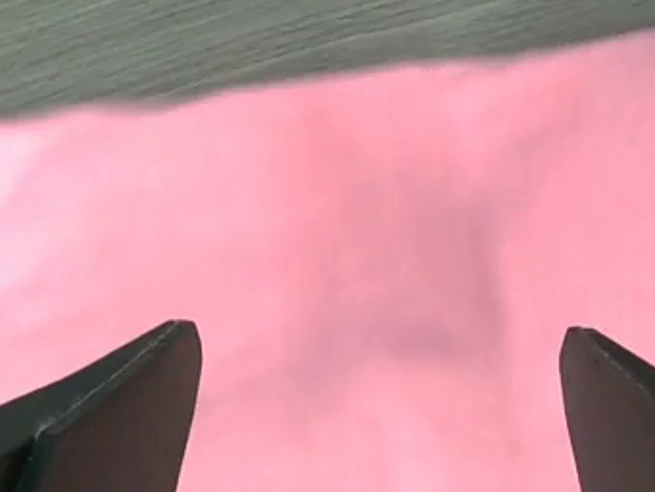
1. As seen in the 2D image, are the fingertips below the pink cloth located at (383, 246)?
yes
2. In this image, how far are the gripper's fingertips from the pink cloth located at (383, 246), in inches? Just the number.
5.1
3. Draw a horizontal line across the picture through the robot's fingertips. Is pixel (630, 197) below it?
no
